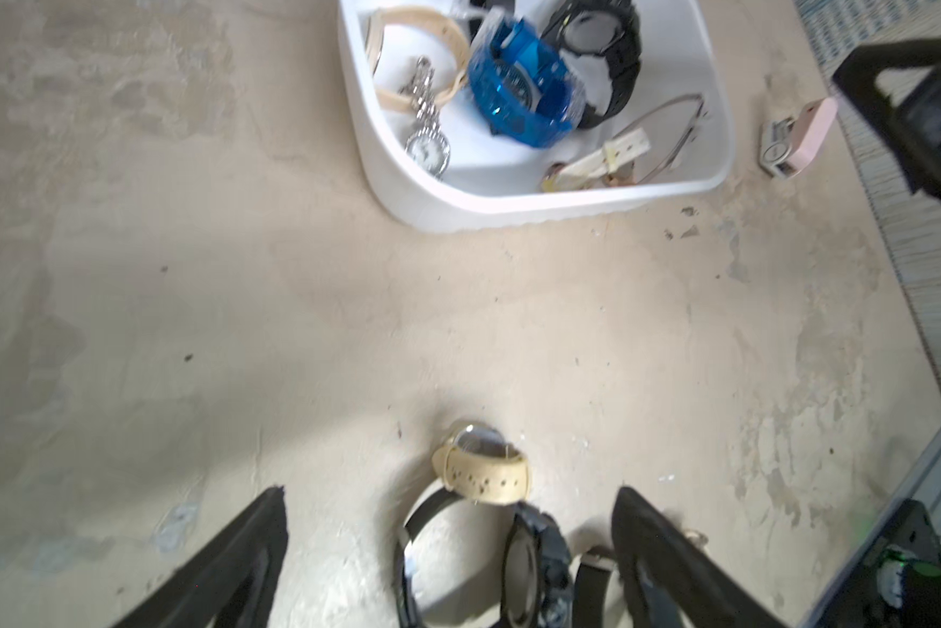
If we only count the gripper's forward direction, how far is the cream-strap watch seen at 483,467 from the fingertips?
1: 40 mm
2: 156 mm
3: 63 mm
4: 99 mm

1

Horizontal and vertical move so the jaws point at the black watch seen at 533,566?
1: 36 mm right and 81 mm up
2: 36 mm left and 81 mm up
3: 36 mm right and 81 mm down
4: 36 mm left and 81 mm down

3

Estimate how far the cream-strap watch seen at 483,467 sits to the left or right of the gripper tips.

13 mm right

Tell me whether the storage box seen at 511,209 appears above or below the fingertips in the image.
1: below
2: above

2

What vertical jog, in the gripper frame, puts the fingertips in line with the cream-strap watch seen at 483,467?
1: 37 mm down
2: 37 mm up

1

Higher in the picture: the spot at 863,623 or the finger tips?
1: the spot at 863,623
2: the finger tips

2

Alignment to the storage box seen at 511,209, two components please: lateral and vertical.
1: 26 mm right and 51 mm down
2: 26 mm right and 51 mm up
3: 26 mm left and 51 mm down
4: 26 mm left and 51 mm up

2

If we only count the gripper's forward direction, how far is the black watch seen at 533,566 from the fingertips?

29 mm

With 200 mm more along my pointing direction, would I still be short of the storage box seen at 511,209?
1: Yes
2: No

2

